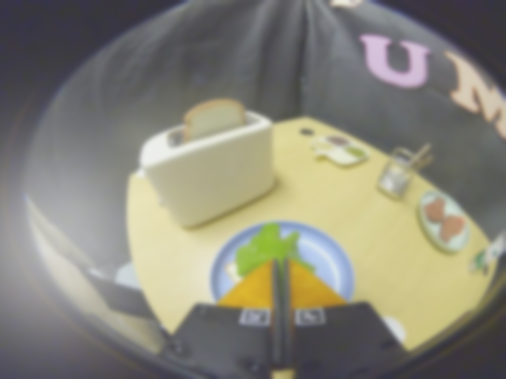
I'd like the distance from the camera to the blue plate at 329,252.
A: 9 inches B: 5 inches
A: 9 inches
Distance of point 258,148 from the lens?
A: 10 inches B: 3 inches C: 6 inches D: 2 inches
A: 10 inches
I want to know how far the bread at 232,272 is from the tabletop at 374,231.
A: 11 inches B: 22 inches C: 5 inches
A: 11 inches
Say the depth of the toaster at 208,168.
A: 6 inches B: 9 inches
B: 9 inches
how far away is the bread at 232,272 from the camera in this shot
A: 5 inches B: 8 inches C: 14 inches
B: 8 inches
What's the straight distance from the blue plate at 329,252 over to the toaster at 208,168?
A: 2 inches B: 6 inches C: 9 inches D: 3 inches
C: 9 inches
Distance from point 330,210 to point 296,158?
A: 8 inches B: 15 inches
A: 8 inches
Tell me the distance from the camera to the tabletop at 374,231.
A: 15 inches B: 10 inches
B: 10 inches
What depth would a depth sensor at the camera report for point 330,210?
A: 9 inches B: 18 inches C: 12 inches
C: 12 inches
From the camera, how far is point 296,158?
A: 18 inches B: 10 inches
A: 18 inches
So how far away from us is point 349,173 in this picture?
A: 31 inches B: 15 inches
B: 15 inches
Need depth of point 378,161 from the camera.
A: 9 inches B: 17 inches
B: 17 inches
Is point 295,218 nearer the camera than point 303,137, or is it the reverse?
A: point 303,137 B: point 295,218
B: point 295,218
